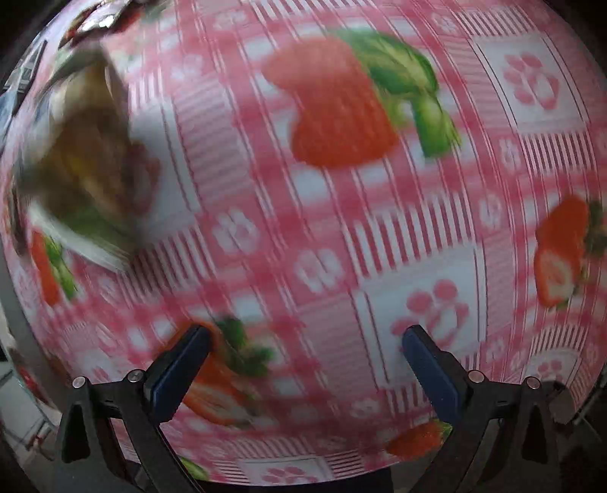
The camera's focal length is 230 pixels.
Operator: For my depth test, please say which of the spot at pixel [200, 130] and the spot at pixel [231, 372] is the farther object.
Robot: spot at pixel [231, 372]
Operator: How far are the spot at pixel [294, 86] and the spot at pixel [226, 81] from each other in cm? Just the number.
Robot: 3.2
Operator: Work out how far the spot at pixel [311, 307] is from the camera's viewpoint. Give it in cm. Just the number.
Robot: 10.5
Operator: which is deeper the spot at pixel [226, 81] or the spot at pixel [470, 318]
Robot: spot at pixel [470, 318]
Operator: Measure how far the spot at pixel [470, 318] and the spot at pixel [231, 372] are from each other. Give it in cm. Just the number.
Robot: 14.0
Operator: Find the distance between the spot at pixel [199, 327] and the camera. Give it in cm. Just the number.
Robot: 10.2
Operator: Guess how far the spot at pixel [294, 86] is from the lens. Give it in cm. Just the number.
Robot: 8.3
